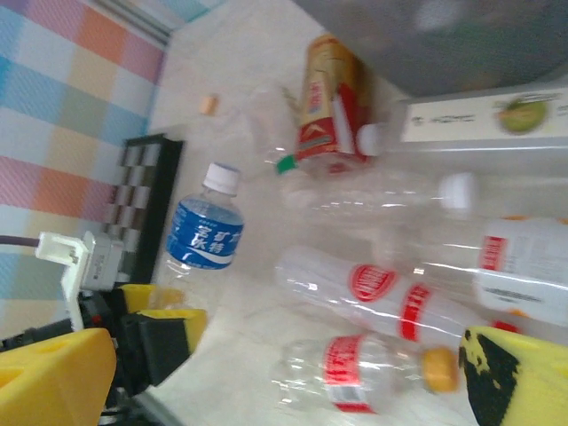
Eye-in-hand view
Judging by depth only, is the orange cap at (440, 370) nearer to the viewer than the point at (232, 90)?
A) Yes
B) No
A
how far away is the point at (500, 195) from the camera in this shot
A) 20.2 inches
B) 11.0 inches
B
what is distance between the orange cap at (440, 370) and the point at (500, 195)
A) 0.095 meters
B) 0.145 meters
B
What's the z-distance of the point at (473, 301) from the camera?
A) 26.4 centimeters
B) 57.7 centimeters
A
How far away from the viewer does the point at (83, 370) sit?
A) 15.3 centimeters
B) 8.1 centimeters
B
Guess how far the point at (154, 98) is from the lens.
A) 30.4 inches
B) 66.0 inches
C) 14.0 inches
A
